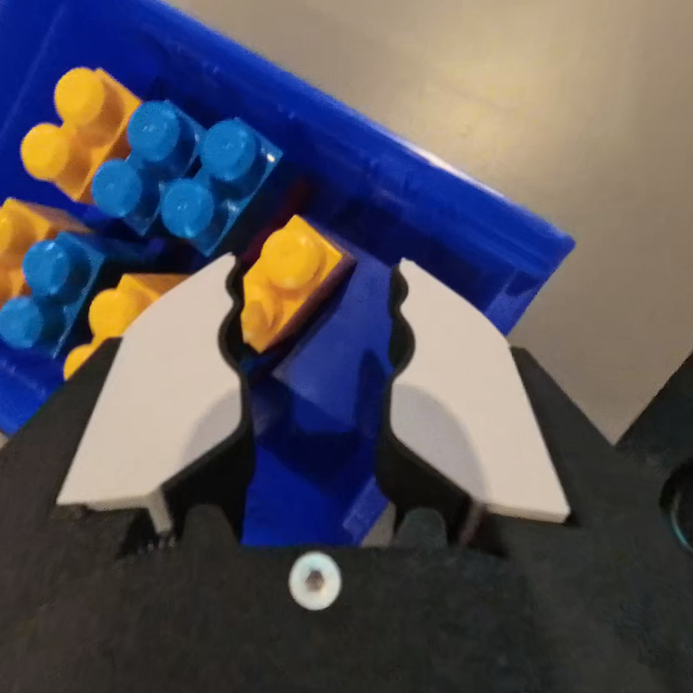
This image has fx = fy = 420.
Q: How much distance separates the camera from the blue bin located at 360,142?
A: 18 cm
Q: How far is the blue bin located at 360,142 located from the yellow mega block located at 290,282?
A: 7 cm
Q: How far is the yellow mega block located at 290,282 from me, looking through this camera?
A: 18 cm
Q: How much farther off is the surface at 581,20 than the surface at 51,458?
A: 16 cm
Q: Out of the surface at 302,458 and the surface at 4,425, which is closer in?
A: the surface at 4,425
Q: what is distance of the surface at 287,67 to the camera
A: 25 cm
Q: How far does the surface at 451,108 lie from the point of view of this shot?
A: 25 cm
